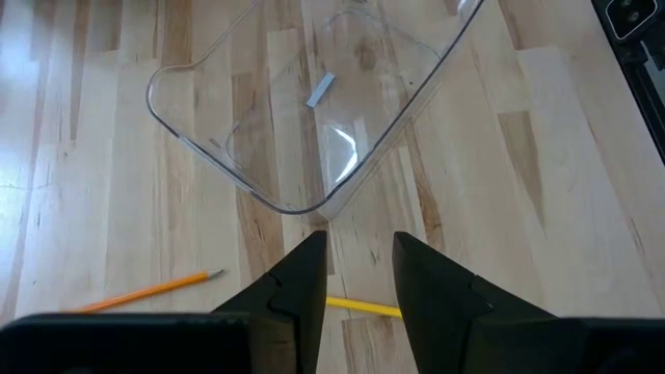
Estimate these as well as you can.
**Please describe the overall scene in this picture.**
A dark two-fingered gripper reaches in from the bottom edge over a light wooden surface. A clear plastic container with a small pale strip in it lies ahead of the gripper, and an orange pencil and a yellow stick-like object lie nearby. Part of some black equipment shows in the top right corner.

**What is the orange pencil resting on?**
The orange pencil is resting on the wooden surface.

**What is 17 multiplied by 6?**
17 multiplied by 6 is 102.

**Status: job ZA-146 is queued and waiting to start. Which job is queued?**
Job ZA-146

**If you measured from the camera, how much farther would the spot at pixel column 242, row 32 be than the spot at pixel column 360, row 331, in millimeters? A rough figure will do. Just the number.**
100

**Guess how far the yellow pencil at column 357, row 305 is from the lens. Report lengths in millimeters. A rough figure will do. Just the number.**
298

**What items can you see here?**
There is a clear plastic container, a small pale strip, an orange pencil, a yellow stick-like object, a black gripper and part of some black equipment.

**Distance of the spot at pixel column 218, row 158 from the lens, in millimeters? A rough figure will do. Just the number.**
352

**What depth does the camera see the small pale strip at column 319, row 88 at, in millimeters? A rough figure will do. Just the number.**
365

